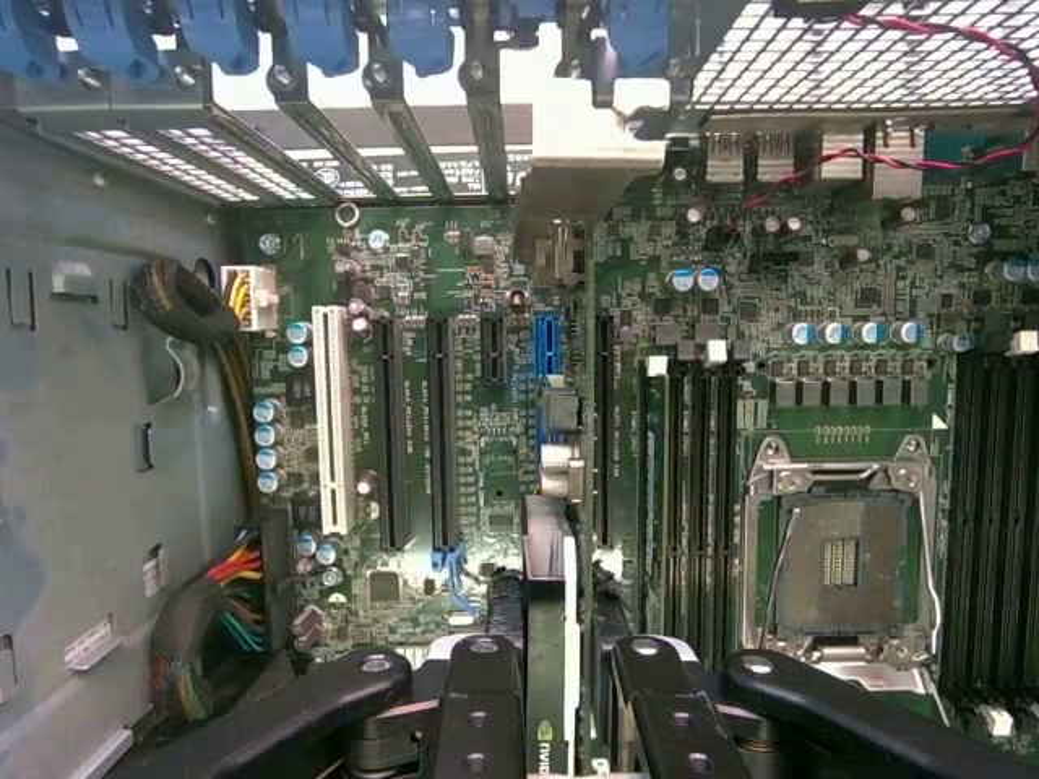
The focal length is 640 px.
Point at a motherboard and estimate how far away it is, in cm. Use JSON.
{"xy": [776, 352], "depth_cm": 24.6}
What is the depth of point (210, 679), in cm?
20.2
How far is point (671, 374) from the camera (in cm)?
23.5
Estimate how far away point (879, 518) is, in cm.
25.1
